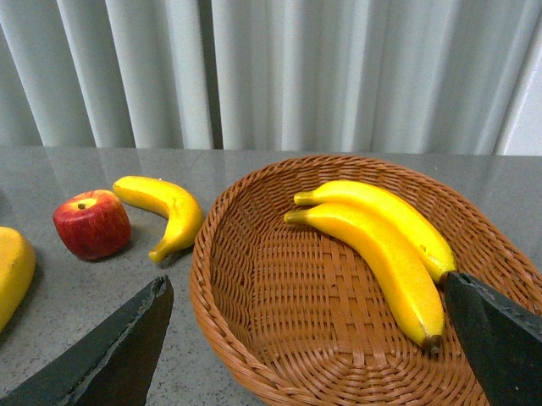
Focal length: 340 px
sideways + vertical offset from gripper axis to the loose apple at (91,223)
Left 18.6 cm, then down 11.0 cm
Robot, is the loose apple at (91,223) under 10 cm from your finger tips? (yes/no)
No
